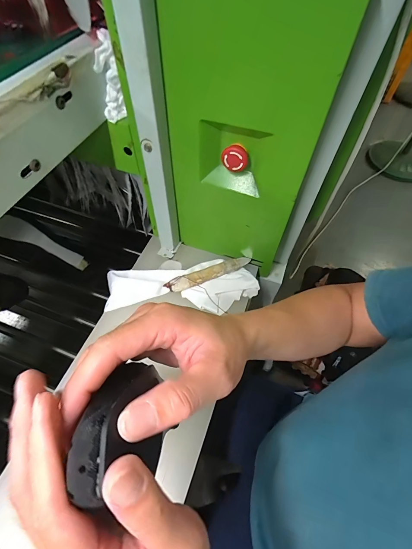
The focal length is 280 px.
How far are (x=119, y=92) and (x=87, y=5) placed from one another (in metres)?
0.09

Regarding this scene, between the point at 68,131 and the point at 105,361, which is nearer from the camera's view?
the point at 105,361

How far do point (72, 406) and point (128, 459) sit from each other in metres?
0.04

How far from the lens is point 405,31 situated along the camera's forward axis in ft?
1.28

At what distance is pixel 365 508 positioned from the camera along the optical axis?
218 millimetres

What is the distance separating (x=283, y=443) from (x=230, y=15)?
0.52 m

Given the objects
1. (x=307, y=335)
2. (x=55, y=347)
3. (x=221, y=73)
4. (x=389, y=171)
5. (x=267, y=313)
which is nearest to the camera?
(x=267, y=313)

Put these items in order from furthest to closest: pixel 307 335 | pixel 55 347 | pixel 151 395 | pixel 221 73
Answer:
pixel 55 347 > pixel 221 73 > pixel 307 335 > pixel 151 395

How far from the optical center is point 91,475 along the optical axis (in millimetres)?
136

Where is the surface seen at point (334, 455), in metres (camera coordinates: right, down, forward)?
(0.121, 0.171, 0.259)

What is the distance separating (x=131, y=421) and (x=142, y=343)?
4.6 cm

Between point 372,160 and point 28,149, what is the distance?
211.1 cm

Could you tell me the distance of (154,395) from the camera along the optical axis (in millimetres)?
161

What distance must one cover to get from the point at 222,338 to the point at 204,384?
4.3cm

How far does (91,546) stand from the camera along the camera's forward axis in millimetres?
136

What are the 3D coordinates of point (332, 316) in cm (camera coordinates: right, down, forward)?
(15.5, 5.1, 33.9)

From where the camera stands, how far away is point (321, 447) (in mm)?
276

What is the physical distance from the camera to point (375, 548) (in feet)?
0.66

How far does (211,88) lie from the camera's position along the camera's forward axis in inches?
19.28

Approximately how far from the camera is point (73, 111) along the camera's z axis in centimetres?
33.8

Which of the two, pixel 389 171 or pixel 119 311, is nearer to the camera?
pixel 119 311

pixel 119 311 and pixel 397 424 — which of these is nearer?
pixel 397 424

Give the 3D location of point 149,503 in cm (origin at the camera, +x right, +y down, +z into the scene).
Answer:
(-2.9, 11.6, 13.9)
